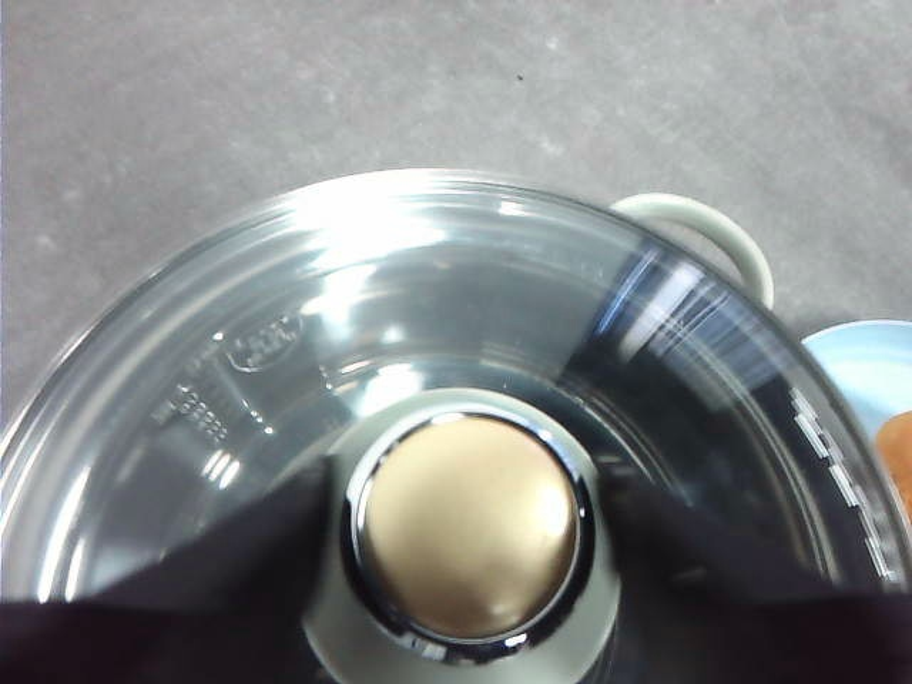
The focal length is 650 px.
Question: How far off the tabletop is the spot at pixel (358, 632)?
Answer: 20.0 centimeters

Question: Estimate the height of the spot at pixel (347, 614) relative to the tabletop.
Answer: 19.9 centimeters

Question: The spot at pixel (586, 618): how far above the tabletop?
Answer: 19.5 centimeters

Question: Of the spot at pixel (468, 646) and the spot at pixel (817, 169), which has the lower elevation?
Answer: The spot at pixel (817, 169)

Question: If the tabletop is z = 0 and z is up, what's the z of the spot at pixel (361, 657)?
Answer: 19.8 centimeters

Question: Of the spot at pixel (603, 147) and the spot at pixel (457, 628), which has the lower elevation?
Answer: The spot at pixel (603, 147)

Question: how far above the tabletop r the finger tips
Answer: 18.6 centimeters

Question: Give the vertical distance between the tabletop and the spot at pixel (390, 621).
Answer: 20.9 centimeters

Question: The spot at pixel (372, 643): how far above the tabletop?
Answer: 20.1 centimeters

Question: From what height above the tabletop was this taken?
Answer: 31.7 centimeters

